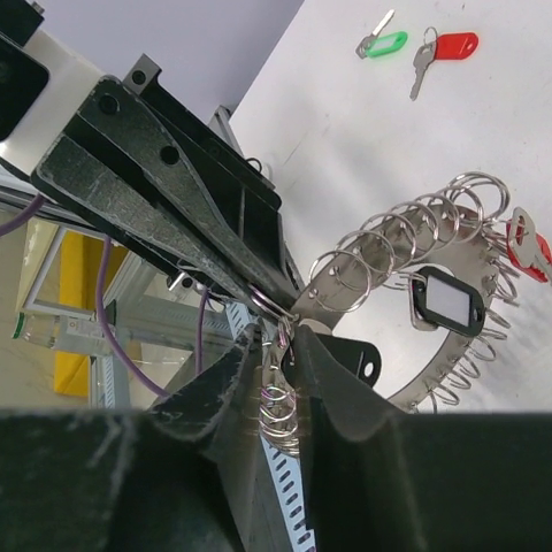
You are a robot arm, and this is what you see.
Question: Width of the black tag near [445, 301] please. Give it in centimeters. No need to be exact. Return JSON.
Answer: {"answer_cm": 2}

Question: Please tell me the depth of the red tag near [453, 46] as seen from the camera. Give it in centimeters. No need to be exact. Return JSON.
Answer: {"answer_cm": 37}

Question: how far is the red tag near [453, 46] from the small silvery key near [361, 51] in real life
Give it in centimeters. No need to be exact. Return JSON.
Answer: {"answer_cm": 13}

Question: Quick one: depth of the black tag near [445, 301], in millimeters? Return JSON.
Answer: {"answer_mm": 175}

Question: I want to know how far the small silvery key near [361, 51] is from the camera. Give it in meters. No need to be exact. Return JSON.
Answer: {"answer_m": 0.48}

